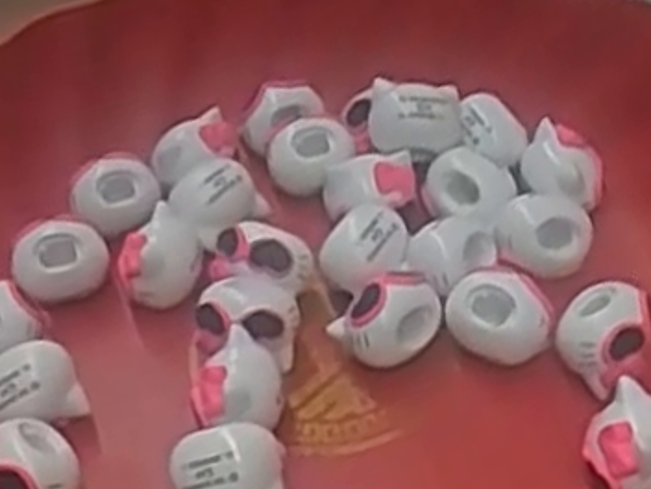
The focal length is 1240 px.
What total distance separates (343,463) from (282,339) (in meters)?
0.037

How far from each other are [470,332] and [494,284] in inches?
0.52

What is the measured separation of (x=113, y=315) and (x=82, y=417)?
37 mm

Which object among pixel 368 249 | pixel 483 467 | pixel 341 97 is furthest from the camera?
pixel 341 97

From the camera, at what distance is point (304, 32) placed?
381mm

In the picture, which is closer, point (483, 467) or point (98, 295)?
point (483, 467)

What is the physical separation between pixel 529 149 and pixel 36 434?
0.159m

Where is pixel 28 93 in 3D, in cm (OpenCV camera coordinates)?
(-8.4, -4.3, 35.4)

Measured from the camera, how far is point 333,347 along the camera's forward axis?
321mm

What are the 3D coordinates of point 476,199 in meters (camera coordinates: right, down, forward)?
(0.041, -0.012, 0.342)

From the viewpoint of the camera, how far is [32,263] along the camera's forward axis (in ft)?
1.085

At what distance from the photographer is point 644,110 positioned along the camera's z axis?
0.350 metres

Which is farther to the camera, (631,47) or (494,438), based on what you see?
(631,47)

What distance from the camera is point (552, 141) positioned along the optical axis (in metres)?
0.348

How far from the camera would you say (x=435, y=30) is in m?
0.383

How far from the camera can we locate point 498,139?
0.357m

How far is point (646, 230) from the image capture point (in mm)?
342

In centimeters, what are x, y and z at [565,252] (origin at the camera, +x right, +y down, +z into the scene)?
(6.3, 0.2, 32.9)

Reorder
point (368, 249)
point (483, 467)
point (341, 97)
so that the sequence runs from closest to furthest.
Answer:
point (483, 467)
point (368, 249)
point (341, 97)

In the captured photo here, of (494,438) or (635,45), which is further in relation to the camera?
(635,45)

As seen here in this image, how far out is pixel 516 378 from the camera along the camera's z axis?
31.0 centimetres

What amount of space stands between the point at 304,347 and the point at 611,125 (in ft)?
0.366

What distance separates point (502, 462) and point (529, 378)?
0.026m
